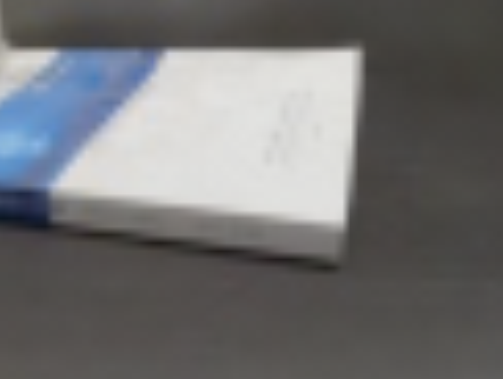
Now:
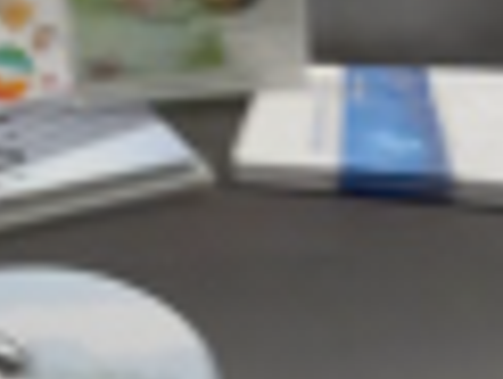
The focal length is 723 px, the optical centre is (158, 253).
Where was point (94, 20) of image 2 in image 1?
out of view
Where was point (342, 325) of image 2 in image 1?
out of view
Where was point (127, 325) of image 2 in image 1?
out of view
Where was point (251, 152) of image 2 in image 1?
out of view
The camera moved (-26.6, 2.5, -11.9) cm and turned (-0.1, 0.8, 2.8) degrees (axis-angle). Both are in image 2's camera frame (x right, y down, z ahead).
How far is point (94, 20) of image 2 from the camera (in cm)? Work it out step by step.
Match in image 1: out of view, so can't triangulate
Depth by eye ≈ 61.9 cm
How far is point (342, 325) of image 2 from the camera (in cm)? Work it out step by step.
Match in image 1: out of view, so can't triangulate
Depth by eye ≈ 37.7 cm
